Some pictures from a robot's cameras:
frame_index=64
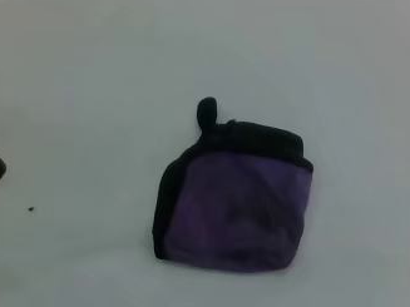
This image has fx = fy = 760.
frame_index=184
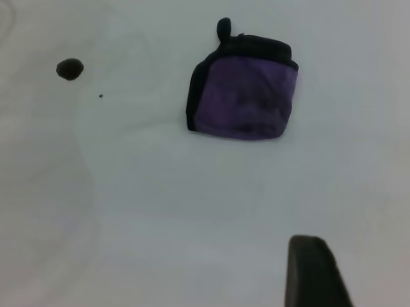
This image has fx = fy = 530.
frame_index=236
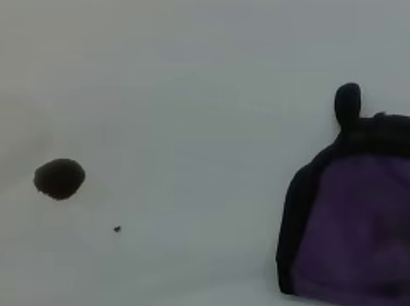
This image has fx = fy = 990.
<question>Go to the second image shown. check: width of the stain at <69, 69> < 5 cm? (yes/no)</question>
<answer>yes</answer>
